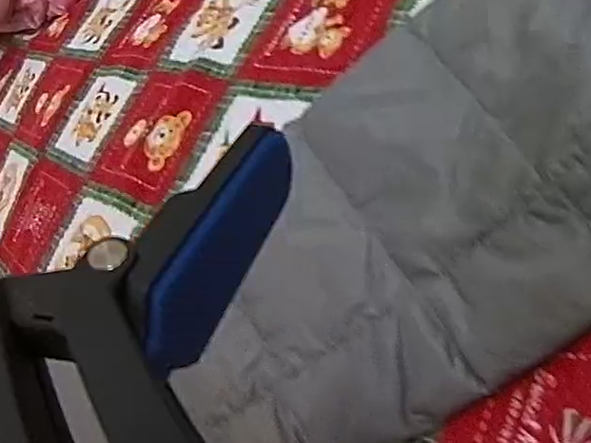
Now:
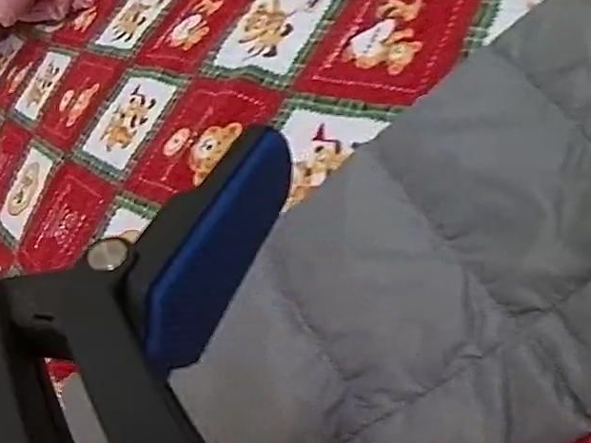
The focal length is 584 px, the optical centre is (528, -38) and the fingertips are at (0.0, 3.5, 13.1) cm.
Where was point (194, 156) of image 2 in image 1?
[149, 144]
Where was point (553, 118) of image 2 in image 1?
[455, 91]
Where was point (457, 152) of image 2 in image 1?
[369, 126]
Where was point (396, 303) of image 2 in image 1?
[308, 267]
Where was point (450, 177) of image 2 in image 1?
[362, 149]
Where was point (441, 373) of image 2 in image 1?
[342, 331]
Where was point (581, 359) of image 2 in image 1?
[469, 321]
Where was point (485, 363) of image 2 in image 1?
[382, 323]
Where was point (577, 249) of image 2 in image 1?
[467, 214]
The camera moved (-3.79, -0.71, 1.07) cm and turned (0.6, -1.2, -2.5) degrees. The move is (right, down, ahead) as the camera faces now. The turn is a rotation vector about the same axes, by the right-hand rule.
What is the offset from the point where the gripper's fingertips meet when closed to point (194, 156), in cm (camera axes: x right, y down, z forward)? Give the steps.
Same point in image 1: (149, 144)
Lens distortion: too large to triangulate
Depth by eye ≈ 27.6 cm
Right of the camera ≈ -18.7 cm
Down from the camera ≈ 10.9 cm
From the fingertips = (right, down, depth) - fingertips = (-18.7, 10.9, 27.6) - (0.0, 3.5, 13.1) = (-18.7, 7.4, 14.5) cm
Between the fingers? no
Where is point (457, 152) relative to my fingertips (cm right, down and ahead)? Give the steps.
Same point in image 1: (369, 126)
Lens distortion: too large to triangulate
Depth by eye ≈ 22.4 cm
Right of the camera ≈ -2.8 cm
Down from the camera ≈ 7.6 cm
From the fingertips = (right, down, depth) - fingertips = (-2.8, 7.6, 22.4) - (0.0, 3.5, 13.1) = (-2.8, 4.1, 9.3) cm
Between the fingers? no
